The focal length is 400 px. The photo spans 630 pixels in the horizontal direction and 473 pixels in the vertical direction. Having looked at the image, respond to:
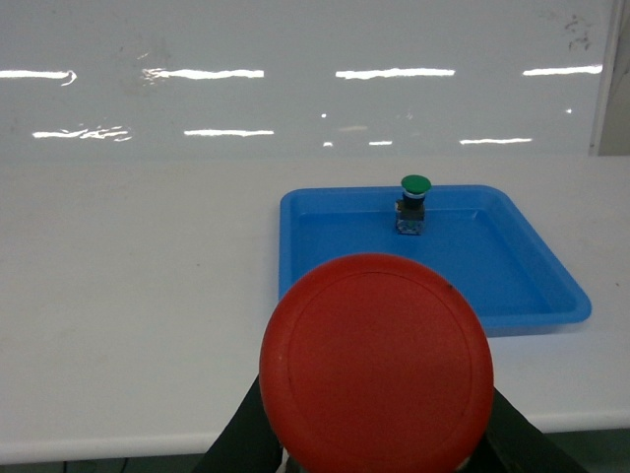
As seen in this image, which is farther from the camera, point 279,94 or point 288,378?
point 279,94

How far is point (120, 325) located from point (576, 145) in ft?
2.687

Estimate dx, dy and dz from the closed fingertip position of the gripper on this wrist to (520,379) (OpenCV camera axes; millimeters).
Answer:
(175, 101, 278)

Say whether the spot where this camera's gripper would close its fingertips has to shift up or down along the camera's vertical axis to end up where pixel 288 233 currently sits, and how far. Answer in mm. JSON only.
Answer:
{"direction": "up", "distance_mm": 42}

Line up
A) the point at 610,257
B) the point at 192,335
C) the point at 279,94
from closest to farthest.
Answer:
1. the point at 192,335
2. the point at 610,257
3. the point at 279,94

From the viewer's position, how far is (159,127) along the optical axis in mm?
693

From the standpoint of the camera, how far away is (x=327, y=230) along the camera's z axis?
543 mm

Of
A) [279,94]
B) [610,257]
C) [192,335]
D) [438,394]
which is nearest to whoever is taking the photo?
[438,394]

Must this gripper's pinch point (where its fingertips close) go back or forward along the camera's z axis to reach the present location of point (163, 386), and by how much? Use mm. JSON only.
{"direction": "forward", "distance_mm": 269}

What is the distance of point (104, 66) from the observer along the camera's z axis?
2.145 feet

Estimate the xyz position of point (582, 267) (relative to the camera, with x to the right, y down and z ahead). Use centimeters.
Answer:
(32.2, 2.3, 50.1)

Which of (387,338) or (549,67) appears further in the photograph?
(549,67)

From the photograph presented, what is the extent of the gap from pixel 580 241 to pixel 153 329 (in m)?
0.548

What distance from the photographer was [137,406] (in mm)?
355

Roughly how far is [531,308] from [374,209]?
0.787 ft

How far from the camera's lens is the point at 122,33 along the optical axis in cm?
63.9

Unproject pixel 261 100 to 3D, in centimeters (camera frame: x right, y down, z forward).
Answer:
(-11.0, -25.8, 68.9)

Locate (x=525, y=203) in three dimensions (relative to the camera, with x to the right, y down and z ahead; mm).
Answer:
(306, -70, 612)

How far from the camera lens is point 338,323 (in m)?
0.064

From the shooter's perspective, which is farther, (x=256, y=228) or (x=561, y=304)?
(x=256, y=228)

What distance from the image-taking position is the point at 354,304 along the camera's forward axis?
65 millimetres

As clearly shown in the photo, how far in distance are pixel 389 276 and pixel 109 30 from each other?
0.759 metres

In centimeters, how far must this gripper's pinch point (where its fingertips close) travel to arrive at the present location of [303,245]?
41.8

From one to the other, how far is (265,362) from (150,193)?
2.032 ft

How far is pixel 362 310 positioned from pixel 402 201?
476mm

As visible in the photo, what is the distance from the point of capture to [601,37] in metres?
0.707

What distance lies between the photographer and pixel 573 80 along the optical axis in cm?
72.3
